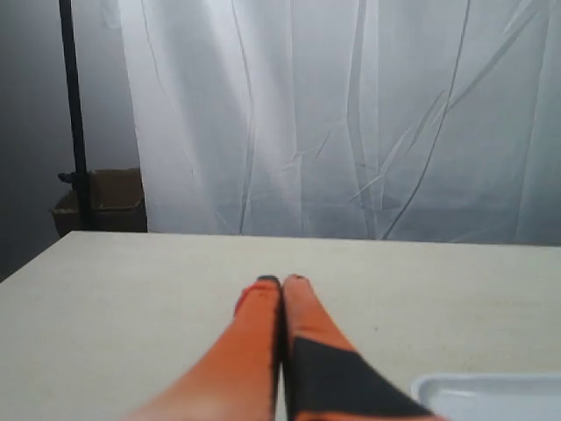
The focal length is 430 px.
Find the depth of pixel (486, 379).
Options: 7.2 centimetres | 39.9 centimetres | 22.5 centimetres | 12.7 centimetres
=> 39.9 centimetres
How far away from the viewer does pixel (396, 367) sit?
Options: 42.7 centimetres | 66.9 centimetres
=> 42.7 centimetres
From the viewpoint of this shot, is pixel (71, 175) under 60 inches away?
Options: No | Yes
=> Yes
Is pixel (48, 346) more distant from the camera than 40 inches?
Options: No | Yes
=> No
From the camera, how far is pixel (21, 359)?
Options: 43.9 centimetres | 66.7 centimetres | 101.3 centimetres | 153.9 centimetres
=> 43.9 centimetres
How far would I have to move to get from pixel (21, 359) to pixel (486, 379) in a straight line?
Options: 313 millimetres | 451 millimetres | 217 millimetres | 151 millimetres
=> 451 millimetres
